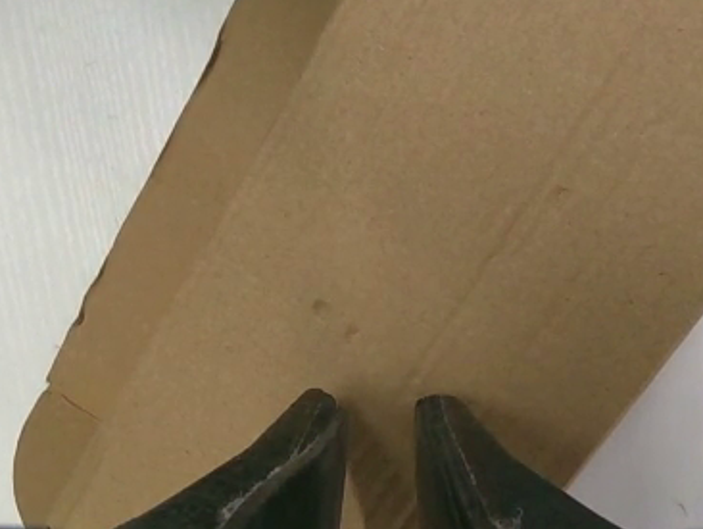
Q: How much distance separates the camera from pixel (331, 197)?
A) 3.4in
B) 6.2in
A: B
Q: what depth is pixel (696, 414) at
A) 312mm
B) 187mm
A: B
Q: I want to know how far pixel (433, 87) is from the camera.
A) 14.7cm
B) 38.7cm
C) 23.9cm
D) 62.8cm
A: A
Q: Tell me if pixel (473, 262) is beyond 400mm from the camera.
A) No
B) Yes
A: A
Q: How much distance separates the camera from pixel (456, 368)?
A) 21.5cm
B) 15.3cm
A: B
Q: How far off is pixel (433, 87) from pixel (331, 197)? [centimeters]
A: 2.9cm
